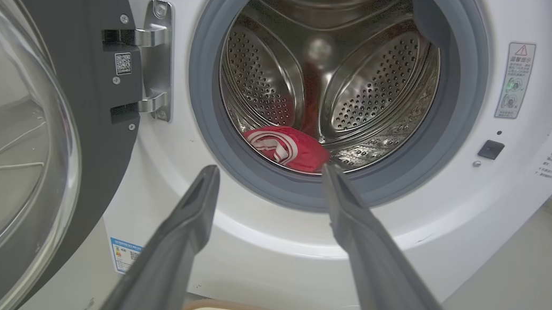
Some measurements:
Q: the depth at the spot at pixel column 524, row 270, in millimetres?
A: 827
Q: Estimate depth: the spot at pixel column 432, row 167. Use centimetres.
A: 33.3
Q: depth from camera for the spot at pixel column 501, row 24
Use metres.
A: 0.246
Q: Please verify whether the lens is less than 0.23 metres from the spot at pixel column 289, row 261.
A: no
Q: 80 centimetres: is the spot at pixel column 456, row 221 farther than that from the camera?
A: no
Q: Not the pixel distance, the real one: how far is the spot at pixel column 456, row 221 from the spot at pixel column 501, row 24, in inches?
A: 9.7
